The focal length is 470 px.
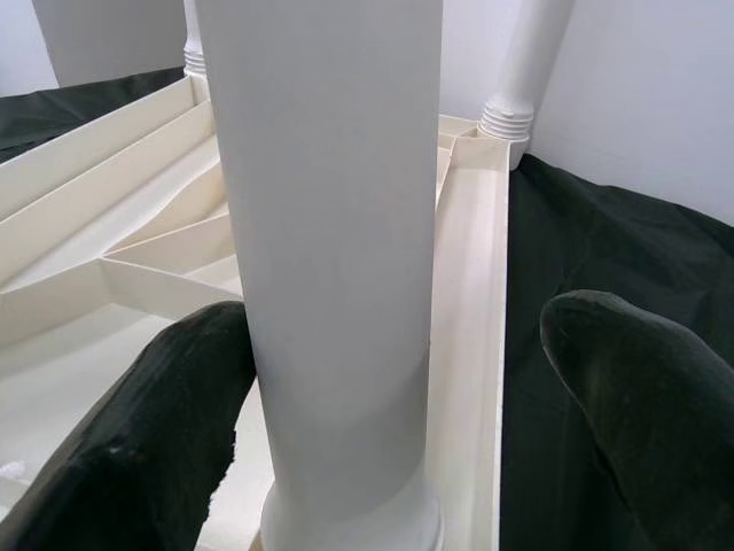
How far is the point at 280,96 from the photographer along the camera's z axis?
0.064 metres

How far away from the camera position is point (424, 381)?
9.5 cm

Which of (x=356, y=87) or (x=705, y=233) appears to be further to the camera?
(x=705, y=233)

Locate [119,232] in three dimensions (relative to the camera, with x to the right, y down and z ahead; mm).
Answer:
(-175, -27, 327)

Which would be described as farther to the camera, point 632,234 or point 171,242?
point 632,234

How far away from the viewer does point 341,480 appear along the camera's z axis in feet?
0.302

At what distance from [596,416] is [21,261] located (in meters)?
0.337

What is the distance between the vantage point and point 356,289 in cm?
7.6

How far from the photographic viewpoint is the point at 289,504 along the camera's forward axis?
10.1 centimetres

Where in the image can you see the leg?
(338,251)

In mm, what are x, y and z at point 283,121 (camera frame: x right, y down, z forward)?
(-12, -21, 65)

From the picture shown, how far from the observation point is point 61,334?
26.1 cm

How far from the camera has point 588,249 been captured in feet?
1.403

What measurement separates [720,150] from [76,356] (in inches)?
18.57

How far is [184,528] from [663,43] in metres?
0.448

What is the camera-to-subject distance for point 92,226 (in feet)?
1.092

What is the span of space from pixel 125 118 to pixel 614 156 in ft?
1.520

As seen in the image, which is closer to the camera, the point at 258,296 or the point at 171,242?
the point at 258,296
